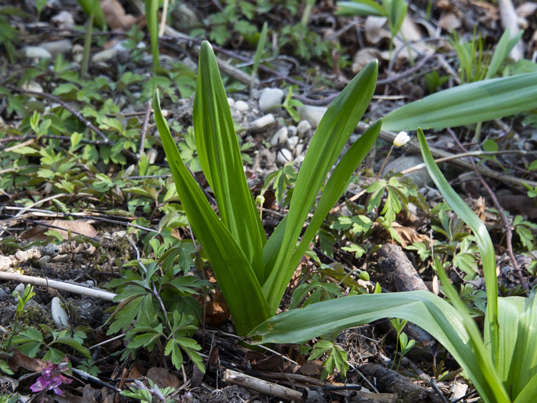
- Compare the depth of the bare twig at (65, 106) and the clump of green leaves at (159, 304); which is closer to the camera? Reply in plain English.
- The clump of green leaves, by the look of it.
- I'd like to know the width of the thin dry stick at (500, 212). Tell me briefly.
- About 0.004 meters across.
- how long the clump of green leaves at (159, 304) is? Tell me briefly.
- 0.099 meters, roughly.
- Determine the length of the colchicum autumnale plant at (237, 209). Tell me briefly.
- Looks like 0.236 meters.
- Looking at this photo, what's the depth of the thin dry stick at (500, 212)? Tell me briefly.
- 0.772 meters.
